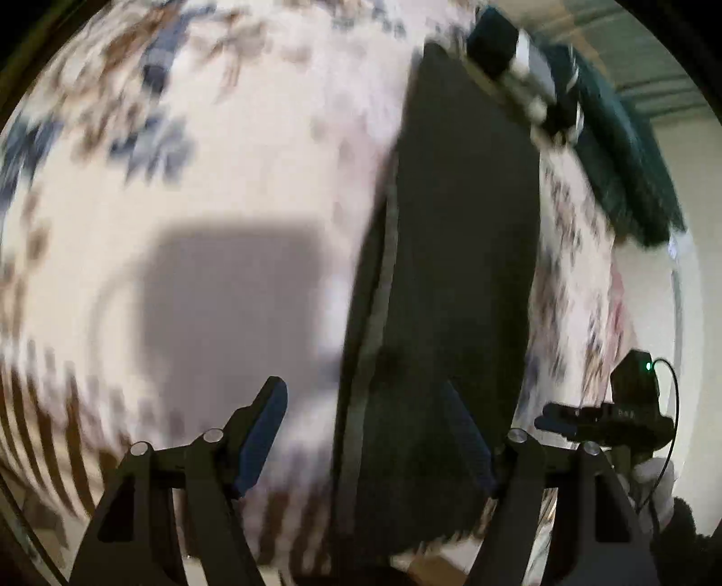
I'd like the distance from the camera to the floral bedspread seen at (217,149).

12.5cm

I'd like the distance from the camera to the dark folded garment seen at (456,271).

20.6cm

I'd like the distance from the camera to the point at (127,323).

10.0cm

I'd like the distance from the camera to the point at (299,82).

15.1cm

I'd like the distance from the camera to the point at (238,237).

13.3cm

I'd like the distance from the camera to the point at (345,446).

15.5cm

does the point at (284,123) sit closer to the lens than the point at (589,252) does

yes

